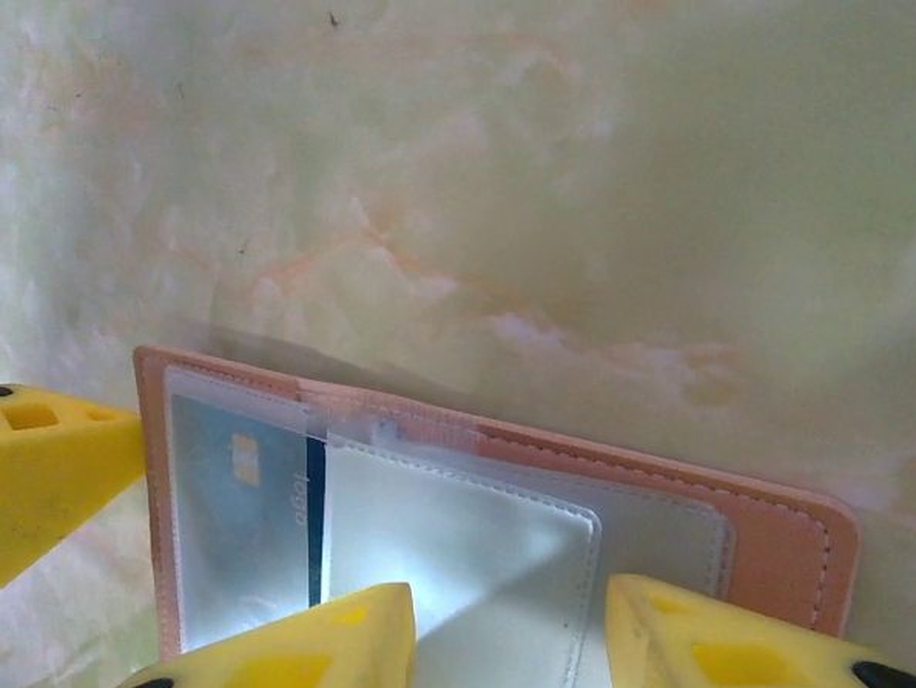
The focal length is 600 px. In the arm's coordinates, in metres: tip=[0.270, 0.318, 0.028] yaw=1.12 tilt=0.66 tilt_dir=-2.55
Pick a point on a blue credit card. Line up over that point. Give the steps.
Blue credit card: pixel (249, 477)
Going straight down, the gripper lands at: (544, 579)
Gap right in the picture ~ -0.071 m
Gap up in the picture ~ 0.009 m
Picture right, in the arm's axes = (cos(yaw), sin(yaw)) = (cos(1.12), sin(1.12)) = (0.436, 0.900)
Picture up, in the arm's axes = (-sin(yaw), cos(yaw)) = (-0.900, 0.436)
Move = gap right * picture right + gap up * picture up = -0.071 * (0.436, 0.900) + 0.009 * (-0.900, 0.436) = (-0.039, -0.060) m
Target = tip + move = (0.270, 0.318) + (-0.039, -0.060) = (0.231, 0.258) m
Distance to move = sqrt((-0.039)**2 + (-0.060)**2) = 0.072 m
Already lined up (within 0.02 m)? 0.072 >= 0.02, so no
